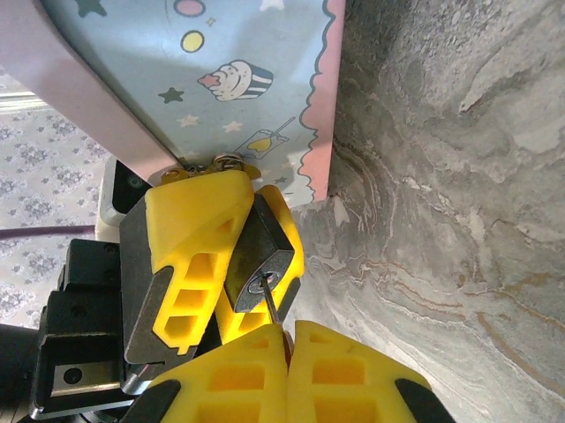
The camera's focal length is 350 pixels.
The spot at pixel x=531, y=359 is how far from the camera?
Answer:
Close to 0.086 metres.
The spot at pixel x=538, y=104 is how far from the spot at pixel x=530, y=363?
Answer:
Estimated: 0.064 metres.
Tell me which of the spot at pixel x=549, y=292 and the spot at pixel x=297, y=144 is more distant from the lens.
Answer:
Farther: the spot at pixel x=297, y=144
distance camera the spot at pixel x=142, y=327
Answer:
0.115 metres from the camera.
Figure out whether the spot at pixel x=538, y=104 or the spot at pixel x=225, y=176 is nearer the camera.
Answer:
Pretty sure it's the spot at pixel x=538, y=104.
How far is the spot at pixel x=225, y=176 from the spot at pixel x=549, y=292?
Answer:
It comes to 0.094 metres.
